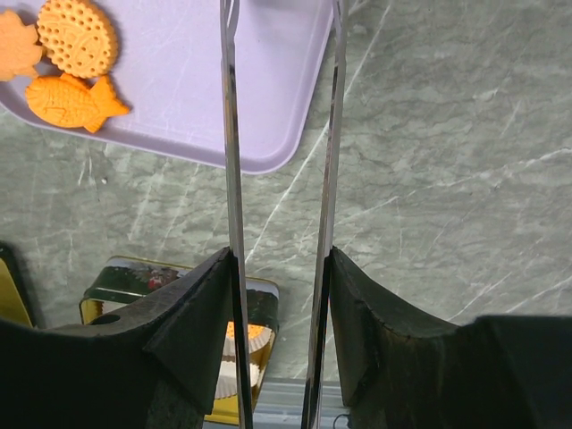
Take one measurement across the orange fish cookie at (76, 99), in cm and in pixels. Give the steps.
True size: about 3.2 cm
Endpoints: (75, 127), (78, 79)
Size in the image = sqrt((78 - 75)^2 + (127 - 79)^2) = 48 px
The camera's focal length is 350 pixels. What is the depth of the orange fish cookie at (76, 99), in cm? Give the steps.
Distance from the camera = focal length * true size / size in the image = 350 * 3.2 / 48 = 23.3 cm
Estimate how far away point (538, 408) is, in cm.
2.8
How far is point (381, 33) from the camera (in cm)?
23.3
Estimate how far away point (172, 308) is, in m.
0.08
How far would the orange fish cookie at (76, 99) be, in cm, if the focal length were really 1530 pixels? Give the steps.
Distance from the camera = focal length * true size / size in the image = 1530 * 3.2 / 48 = 102.0 cm
